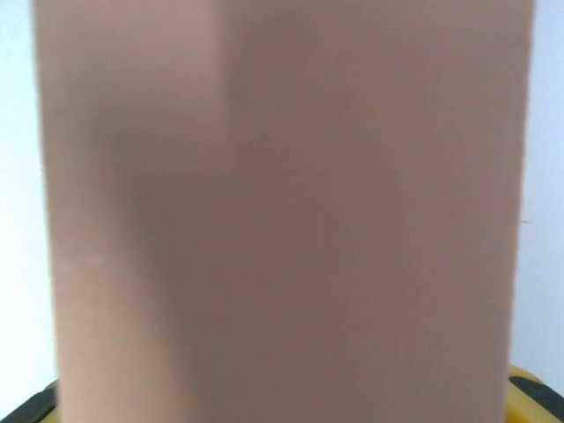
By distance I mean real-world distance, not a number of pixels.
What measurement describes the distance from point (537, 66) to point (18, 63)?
225mm

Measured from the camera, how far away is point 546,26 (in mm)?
176

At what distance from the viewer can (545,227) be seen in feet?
0.619

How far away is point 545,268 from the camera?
0.191m

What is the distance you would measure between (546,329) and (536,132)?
11.2 cm

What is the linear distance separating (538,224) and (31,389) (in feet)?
0.784

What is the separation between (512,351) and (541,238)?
0.064 meters

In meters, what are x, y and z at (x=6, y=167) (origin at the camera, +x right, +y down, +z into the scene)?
(-0.084, -0.013, 0.103)

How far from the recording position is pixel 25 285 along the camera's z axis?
0.353 feet

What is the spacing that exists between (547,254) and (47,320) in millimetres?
239

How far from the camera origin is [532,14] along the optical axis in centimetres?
17.2

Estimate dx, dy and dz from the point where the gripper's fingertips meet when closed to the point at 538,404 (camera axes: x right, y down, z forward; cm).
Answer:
(4.1, -0.4, -3.7)

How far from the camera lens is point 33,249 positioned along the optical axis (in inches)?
4.24

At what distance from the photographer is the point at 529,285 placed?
188mm

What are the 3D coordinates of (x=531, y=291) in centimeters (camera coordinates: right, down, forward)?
(13.8, 4.5, 18.9)

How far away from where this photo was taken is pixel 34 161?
0.106 meters

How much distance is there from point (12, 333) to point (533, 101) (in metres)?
0.246

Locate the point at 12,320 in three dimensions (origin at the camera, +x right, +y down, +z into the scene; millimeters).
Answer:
(-85, 34, 107)

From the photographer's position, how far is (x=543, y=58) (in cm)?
17.7
